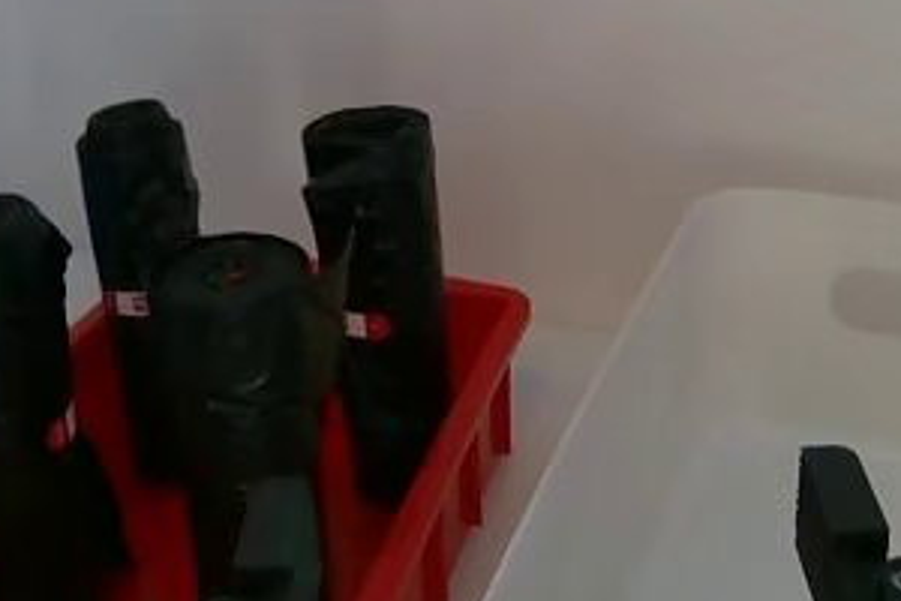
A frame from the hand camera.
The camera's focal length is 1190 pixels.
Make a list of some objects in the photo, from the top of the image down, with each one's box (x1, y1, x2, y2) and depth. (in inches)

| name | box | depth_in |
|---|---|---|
| black plastic bag roll | [75, 99, 198, 484] | 17.2 |
| black plastic bag roll | [303, 105, 450, 508] | 16.5 |
| black plastic bag roll | [153, 234, 342, 601] | 12.6 |

